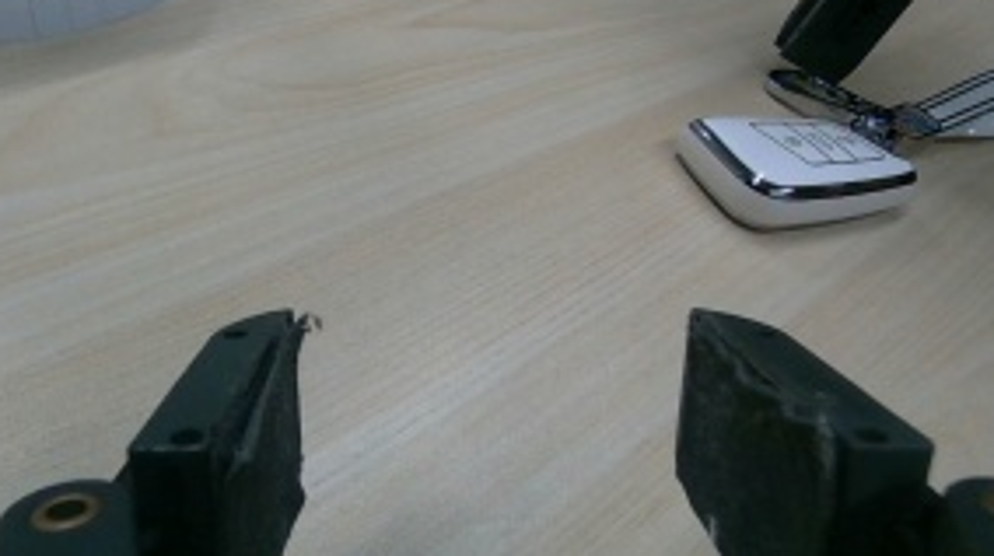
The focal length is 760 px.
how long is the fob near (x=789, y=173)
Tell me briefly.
Around 7.0 cm, longest side.

